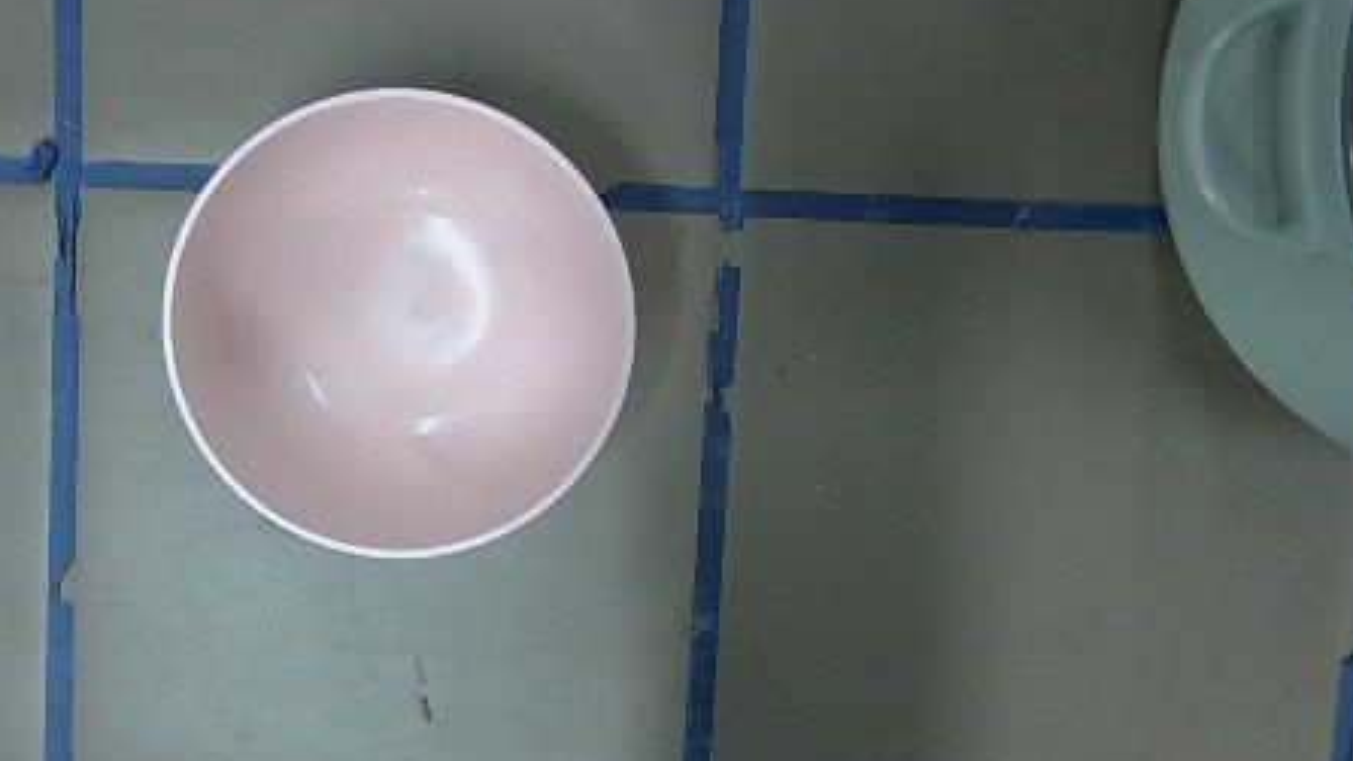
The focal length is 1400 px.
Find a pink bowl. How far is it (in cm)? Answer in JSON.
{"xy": [398, 295], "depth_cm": 50.5}
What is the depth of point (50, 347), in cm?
51.6
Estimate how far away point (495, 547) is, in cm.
52.0
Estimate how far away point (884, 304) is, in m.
0.508
